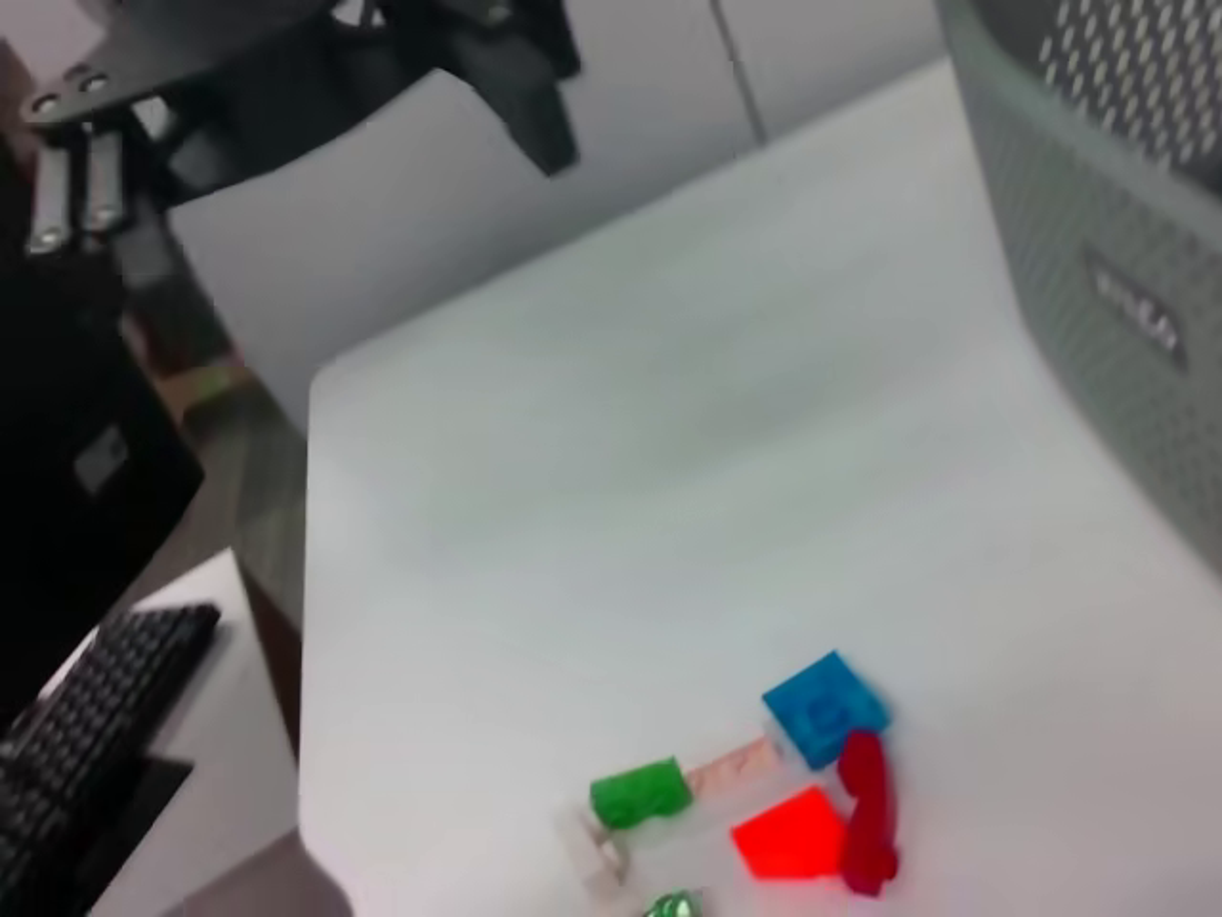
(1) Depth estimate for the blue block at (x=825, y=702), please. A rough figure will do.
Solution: It's 0.39 m away.
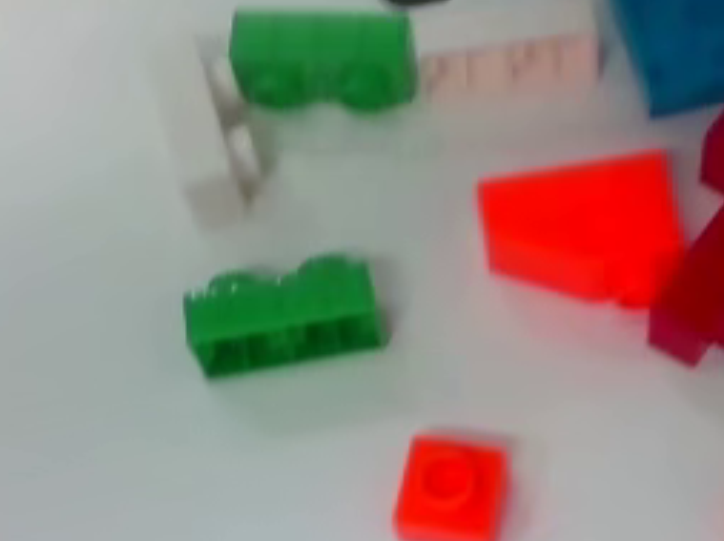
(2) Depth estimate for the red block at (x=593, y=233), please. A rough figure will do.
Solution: It's 0.28 m away.
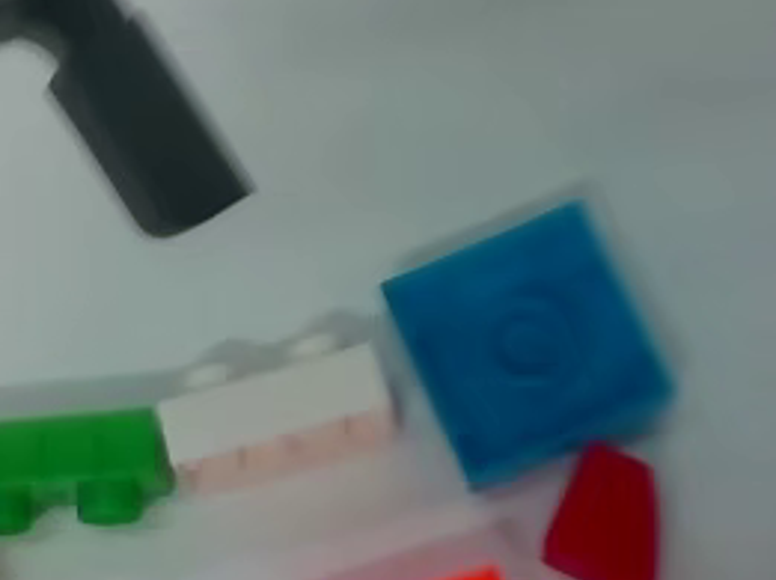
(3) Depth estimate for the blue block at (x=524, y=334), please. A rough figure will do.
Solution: It's 0.26 m away.
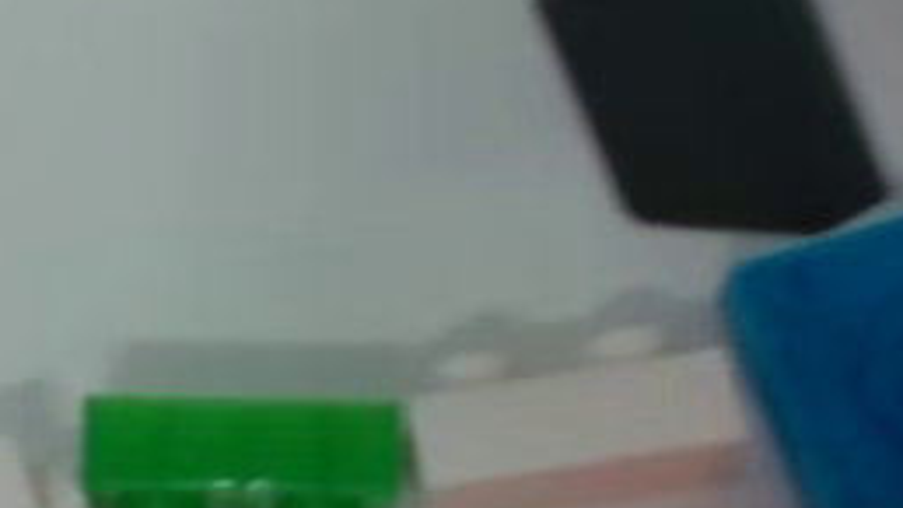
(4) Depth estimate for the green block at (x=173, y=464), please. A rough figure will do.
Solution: It's 0.21 m away.
